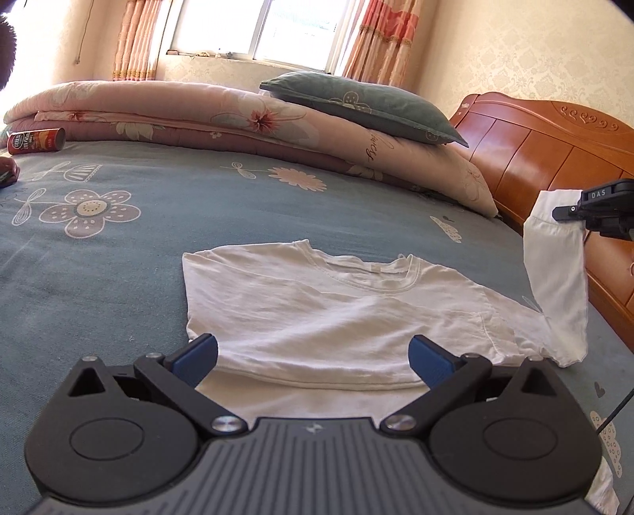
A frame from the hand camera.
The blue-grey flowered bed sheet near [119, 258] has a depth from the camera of 290 mm.
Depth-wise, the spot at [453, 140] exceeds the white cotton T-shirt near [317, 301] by 542 mm.
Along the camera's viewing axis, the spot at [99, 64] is 1504 mm out.
